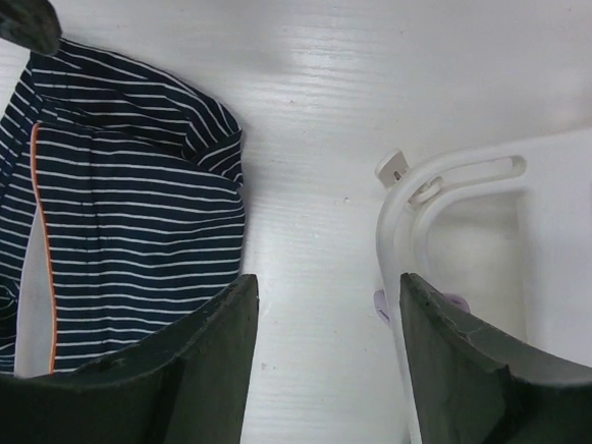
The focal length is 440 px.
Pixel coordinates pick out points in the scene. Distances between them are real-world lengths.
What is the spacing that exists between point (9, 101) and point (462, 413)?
10.35 inches

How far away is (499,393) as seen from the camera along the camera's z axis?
6.0cm

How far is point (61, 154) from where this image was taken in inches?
8.32

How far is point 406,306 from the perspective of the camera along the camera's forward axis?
137 millimetres

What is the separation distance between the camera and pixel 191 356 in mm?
83

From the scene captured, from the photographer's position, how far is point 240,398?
125mm

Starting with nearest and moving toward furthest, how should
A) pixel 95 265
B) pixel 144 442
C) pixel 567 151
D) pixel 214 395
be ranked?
pixel 144 442, pixel 214 395, pixel 567 151, pixel 95 265

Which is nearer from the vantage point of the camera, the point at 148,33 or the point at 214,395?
the point at 214,395

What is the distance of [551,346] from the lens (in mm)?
161

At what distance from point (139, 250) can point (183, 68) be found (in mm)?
97

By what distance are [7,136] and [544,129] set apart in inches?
11.20

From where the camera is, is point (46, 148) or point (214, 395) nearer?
point (214, 395)

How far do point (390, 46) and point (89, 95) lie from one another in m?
0.155

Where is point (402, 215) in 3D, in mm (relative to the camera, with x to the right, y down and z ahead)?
(39, -2, 157)

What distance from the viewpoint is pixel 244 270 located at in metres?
0.246

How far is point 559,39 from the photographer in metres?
0.218

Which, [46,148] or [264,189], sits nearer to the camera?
[46,148]

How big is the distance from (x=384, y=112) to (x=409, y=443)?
190 millimetres

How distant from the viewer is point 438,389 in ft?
0.313

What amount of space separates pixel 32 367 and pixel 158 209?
0.112m

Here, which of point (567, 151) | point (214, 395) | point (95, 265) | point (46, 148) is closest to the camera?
point (214, 395)

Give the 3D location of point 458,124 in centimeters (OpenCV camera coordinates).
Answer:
(8.6, -5.2, 22.8)

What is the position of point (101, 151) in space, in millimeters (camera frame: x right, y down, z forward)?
(-91, -33, 216)
